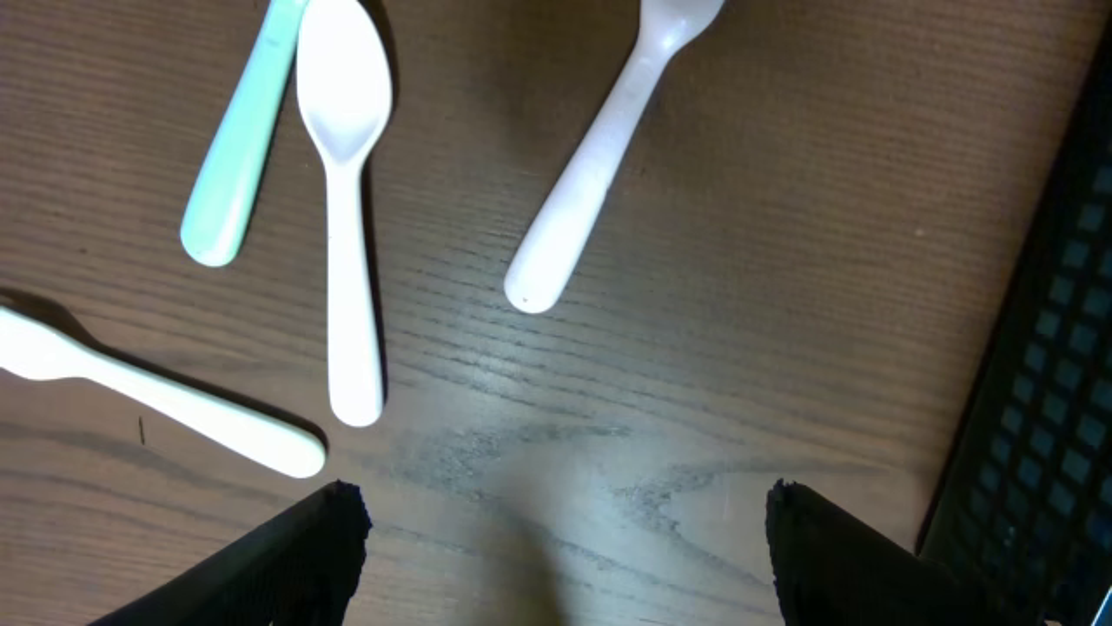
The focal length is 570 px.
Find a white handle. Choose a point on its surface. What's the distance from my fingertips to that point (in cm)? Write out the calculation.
Where the fingertips would meet: pixel (555, 513), depth: about 9.5 cm
White handle: pixel (353, 331), depth: about 22.0 cm
Forward = object depth - fingertip depth = 22.0 - 9.5 = 12.5 cm
Right of the fingertips: about -8.0 cm
Down from the fingertips: about -2.7 cm
Total distance = sqrt(forward^2 + right^2 + down^2) = sqrt(12.5^2 + (-8.0)^2 + (-2.7)^2) = 15.1 cm
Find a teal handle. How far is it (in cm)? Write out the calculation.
Pixel: (221, 200)
Edges: (222, 121), (270, 137)
Apparent size = sqrt((270 - 222)^2 + (137 - 121)^2) = 51 px
Actual size: about 1.7 cm
Depth = focal length * actual size / apparent size = 570 * 1.7 / 51 = 19.0 cm
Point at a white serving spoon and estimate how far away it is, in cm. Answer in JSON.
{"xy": [546, 240], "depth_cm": 20.9}
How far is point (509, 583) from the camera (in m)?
0.263
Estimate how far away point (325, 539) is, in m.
0.085
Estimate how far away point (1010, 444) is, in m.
0.204
